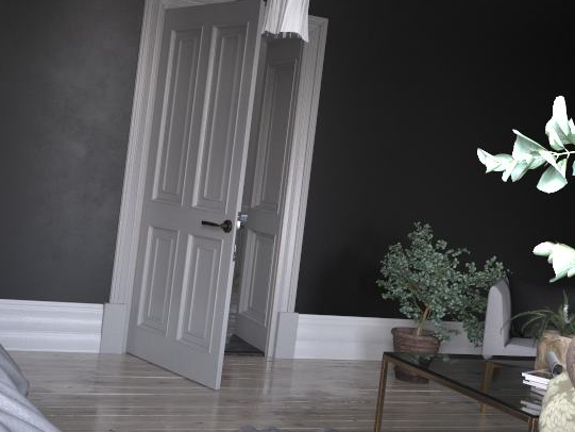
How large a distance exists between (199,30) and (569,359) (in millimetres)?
5811

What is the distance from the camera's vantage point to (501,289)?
603 centimetres

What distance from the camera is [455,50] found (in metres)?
7.45

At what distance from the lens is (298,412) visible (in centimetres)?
544

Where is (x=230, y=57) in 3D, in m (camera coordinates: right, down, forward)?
(-0.36, -0.99, 5.86)

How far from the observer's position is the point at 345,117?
23.3 feet

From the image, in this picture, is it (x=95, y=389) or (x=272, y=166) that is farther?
(x=272, y=166)

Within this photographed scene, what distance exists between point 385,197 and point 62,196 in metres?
2.47

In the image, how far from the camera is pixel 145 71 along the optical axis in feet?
21.0

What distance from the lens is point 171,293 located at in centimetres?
615

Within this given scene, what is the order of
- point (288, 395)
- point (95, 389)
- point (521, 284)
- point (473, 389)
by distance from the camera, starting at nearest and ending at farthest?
point (473, 389) < point (95, 389) < point (288, 395) < point (521, 284)

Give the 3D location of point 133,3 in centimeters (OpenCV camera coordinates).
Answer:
(-105, -144, 635)

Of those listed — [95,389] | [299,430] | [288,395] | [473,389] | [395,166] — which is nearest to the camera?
[473,389]

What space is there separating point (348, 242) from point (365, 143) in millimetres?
766

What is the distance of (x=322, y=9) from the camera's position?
6937 millimetres

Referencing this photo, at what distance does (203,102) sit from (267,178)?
1.50 m

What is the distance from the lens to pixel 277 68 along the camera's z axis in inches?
291

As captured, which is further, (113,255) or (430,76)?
(430,76)

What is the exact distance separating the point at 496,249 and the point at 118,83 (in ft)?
11.2

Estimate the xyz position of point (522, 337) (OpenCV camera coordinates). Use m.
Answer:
(1.52, 0.79, 6.12)

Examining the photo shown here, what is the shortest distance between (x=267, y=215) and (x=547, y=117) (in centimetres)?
258

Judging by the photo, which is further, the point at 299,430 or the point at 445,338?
the point at 445,338

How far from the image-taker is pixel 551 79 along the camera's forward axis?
25.8ft
